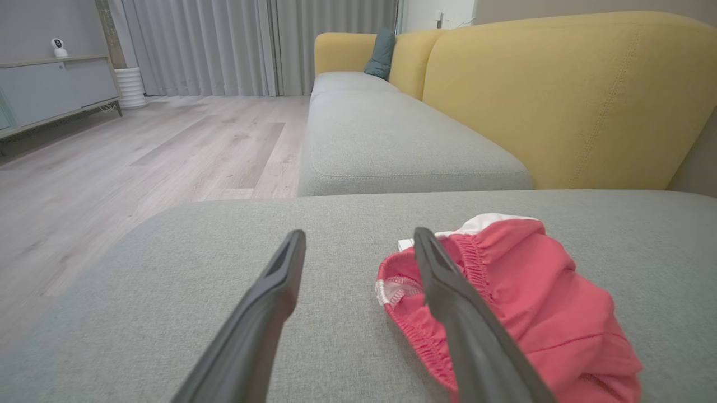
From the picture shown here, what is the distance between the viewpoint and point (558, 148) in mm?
627

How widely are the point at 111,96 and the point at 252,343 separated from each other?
3.180m

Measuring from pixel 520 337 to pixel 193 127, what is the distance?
245.1 centimetres

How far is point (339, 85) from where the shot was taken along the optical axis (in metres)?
1.653

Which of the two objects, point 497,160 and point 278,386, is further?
point 497,160

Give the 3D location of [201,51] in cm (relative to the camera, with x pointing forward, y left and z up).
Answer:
(311.2, 183.0, 190.0)

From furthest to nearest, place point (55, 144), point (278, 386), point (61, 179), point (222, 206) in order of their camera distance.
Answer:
point (55, 144)
point (61, 179)
point (222, 206)
point (278, 386)

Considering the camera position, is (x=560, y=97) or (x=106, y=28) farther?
(x=106, y=28)

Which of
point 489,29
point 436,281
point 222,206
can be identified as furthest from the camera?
point 489,29

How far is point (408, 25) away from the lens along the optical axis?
271.1 cm

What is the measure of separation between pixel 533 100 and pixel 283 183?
101.0 cm

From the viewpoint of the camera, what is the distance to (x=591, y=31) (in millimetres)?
556

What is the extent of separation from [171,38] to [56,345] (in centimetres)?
398.2

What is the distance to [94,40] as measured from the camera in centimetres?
236.3

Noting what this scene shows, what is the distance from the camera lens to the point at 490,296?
0.627ft

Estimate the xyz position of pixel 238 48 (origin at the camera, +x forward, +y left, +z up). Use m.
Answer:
(3.128, 1.391, 1.924)

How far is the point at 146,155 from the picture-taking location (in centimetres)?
156.3

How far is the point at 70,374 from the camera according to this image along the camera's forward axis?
0.612 ft

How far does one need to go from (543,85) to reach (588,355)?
2.358ft

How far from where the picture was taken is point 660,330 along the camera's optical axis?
215 mm

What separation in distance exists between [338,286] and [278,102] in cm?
321.6

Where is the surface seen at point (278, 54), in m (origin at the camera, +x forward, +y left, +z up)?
(3.233, 0.952, 1.909)

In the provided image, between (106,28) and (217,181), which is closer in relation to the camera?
(217,181)
